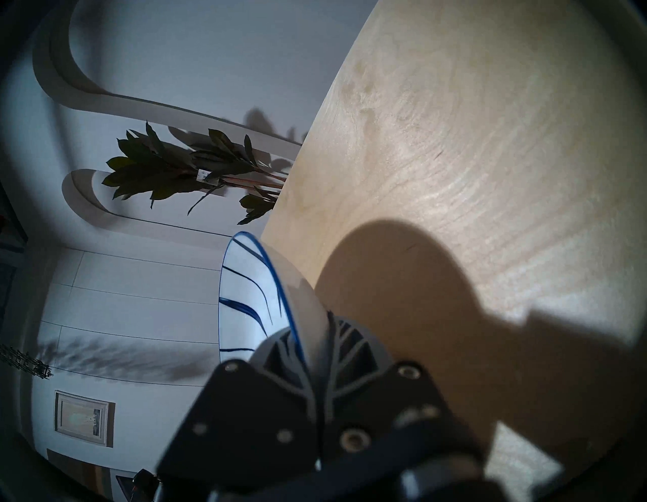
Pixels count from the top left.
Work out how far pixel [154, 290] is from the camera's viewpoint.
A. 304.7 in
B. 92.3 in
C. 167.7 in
B
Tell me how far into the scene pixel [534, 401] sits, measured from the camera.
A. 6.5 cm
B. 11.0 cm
A
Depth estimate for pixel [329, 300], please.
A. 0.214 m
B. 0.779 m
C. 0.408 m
A
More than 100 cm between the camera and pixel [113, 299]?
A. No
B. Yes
B
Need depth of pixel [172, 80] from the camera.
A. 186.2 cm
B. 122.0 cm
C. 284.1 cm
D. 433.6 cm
B
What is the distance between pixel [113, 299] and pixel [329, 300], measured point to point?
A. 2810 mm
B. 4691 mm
A
